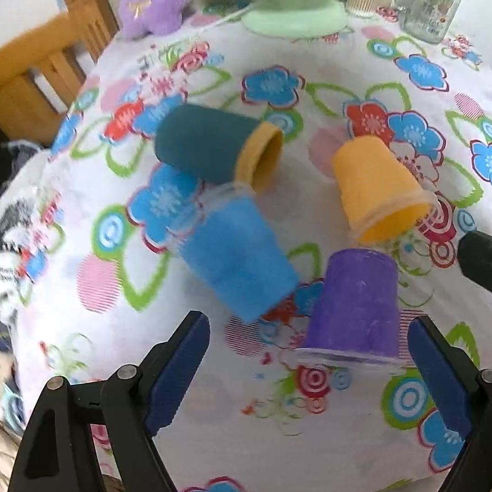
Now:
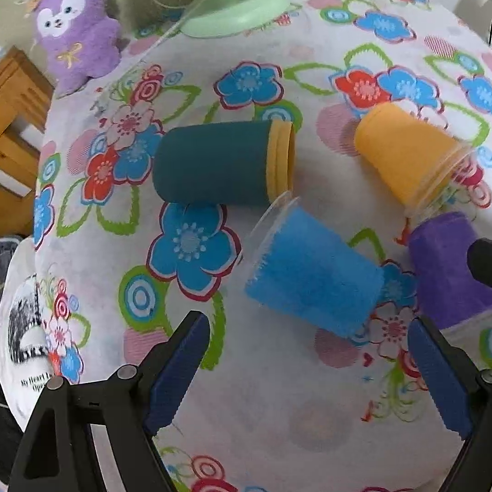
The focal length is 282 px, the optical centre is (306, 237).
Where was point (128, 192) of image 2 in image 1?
[137, 143]
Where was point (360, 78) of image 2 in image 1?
[372, 111]
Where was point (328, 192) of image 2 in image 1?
[293, 201]
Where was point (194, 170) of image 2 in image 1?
[185, 142]
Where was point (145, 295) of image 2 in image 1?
[115, 230]
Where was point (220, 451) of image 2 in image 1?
hidden
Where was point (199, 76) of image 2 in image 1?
[236, 65]
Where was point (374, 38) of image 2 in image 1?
[405, 79]
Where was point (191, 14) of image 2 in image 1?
[254, 7]
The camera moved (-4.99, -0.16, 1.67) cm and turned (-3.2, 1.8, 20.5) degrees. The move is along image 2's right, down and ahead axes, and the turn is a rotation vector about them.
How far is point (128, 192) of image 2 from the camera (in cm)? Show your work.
Same point in image 1: (137, 143)
Lens distortion: too large to triangulate
Estimated depth ≈ 23.4 cm
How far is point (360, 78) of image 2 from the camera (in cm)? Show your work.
Same point in image 1: (372, 111)
Lens distortion: too large to triangulate
Estimated depth ≈ 26.7 cm
